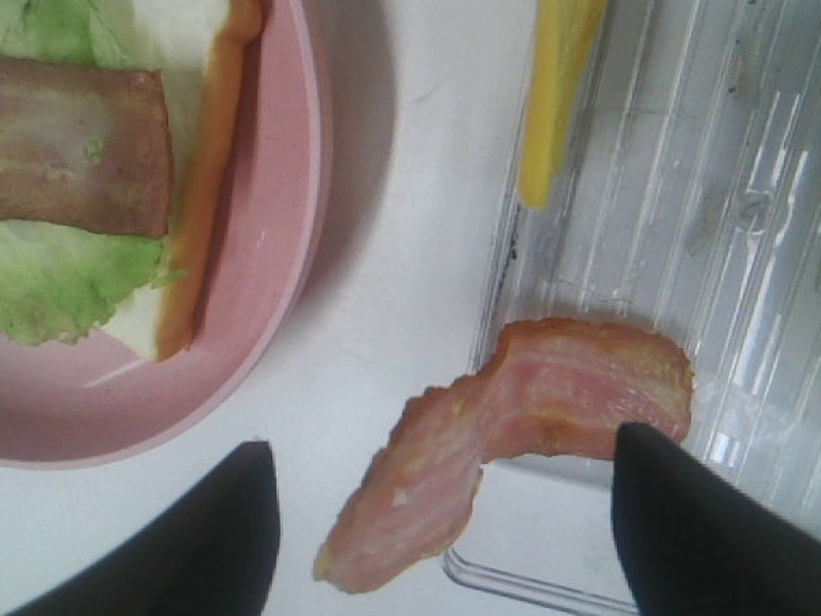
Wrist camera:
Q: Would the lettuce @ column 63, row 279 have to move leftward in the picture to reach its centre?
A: No.
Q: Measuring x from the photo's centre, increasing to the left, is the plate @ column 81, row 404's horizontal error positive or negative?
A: Positive.
